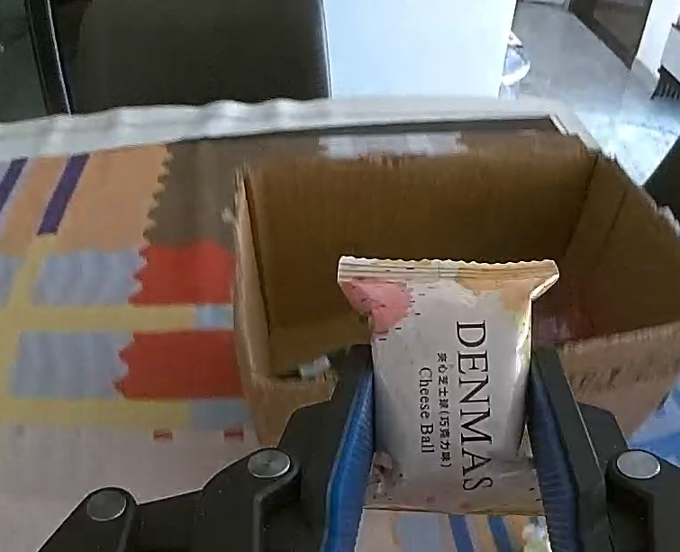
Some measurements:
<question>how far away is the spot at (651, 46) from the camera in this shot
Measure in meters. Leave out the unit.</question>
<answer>2.250</answer>
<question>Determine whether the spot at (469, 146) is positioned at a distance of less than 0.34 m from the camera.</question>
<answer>Nope</answer>
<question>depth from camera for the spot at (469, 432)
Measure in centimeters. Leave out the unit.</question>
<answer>11.0</answer>
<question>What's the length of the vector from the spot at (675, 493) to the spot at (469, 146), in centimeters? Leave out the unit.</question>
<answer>57.1</answer>
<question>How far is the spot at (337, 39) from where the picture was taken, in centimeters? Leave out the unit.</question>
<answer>135.3</answer>
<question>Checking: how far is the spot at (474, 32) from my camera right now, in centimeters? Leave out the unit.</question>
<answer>135.8</answer>
